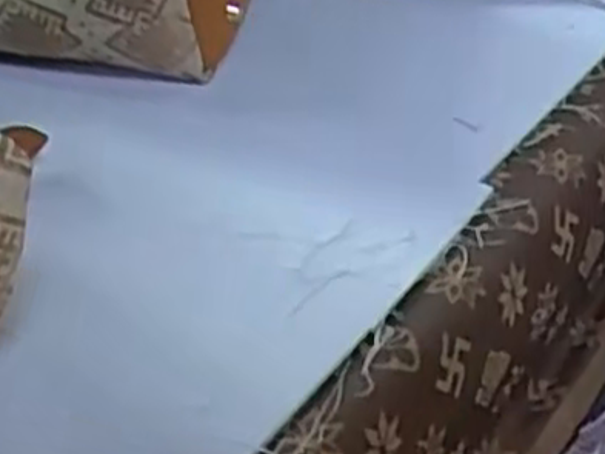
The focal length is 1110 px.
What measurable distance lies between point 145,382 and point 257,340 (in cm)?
3.9

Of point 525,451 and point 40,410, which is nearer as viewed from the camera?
point 40,410

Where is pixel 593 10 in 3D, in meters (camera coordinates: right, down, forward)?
(0.152, -0.113, 0.570)

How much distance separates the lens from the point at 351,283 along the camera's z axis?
1.301ft

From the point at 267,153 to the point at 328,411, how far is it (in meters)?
0.155

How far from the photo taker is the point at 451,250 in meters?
0.412

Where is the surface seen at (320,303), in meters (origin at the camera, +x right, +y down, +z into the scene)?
(0.006, 0.027, 0.387)

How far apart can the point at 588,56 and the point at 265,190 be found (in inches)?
8.87

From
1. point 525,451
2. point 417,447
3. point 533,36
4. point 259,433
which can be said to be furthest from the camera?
point 533,36

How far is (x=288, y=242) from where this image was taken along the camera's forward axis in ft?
1.354

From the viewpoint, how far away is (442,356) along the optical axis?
38.1 cm

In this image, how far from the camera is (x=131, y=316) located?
0.380m

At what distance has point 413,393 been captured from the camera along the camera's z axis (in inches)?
14.45

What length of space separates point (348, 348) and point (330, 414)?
3.3 centimetres

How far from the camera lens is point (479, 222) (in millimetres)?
426

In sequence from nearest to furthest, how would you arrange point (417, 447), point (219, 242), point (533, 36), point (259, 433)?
point (259, 433) < point (417, 447) < point (219, 242) < point (533, 36)

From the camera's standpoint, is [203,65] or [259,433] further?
[203,65]

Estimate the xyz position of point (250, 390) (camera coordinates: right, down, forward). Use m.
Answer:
(-0.016, 0.051, 0.351)

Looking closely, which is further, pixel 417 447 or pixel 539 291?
pixel 539 291

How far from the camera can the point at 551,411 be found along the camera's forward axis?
1.596ft

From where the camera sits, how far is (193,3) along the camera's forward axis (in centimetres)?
49.5

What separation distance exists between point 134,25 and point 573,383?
251mm
